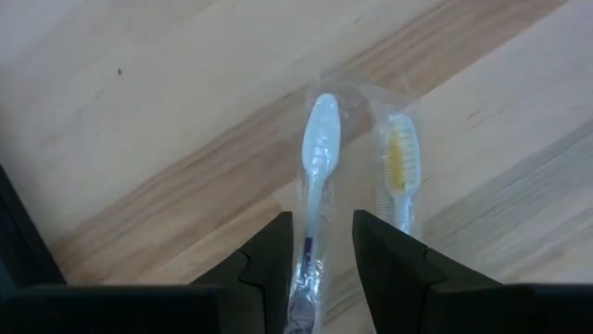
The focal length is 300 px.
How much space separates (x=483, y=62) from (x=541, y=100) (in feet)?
0.092

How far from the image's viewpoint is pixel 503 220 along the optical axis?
12.1 cm

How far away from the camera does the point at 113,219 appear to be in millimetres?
139

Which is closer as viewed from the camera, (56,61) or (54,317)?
(54,317)

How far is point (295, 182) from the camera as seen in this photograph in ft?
0.429

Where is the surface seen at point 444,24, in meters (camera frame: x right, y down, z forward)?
(0.062, -0.062, 0.127)

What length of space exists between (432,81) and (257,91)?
75 millimetres

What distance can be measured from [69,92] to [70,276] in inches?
3.47

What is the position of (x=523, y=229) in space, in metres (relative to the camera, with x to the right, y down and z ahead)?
(0.092, 0.024, 0.121)

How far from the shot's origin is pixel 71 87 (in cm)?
14.3

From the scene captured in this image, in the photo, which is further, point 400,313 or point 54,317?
point 400,313

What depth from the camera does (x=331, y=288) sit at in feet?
0.418

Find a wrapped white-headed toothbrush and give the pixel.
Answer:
(320, 149)

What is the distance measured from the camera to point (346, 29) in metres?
0.131

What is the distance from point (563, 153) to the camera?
0.120m

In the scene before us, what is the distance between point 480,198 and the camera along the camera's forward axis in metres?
0.123

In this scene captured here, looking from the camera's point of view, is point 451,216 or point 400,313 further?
point 451,216

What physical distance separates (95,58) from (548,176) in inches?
8.16
